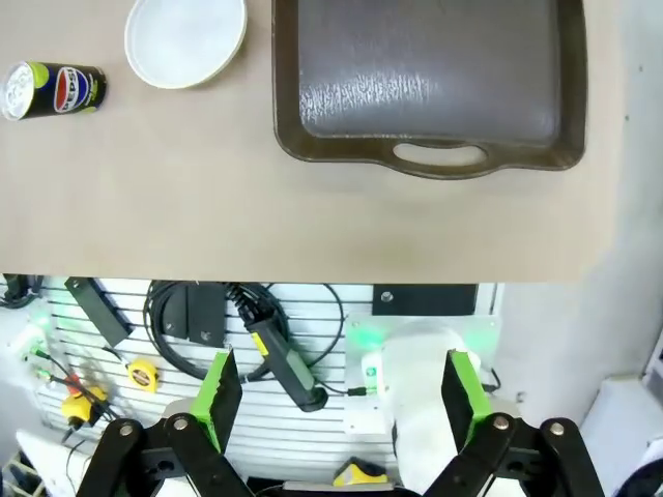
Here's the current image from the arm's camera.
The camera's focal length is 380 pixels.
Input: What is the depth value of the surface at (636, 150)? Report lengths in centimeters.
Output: Approx. 111.8 centimeters
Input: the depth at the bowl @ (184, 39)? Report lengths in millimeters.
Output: Approx. 298 millimeters
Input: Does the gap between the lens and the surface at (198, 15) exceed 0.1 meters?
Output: Yes
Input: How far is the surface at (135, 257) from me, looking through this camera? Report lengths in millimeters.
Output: Approx. 382 millimeters
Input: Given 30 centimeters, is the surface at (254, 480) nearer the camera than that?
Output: No
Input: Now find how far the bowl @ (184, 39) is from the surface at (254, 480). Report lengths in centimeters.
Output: Approx. 80.7 centimeters
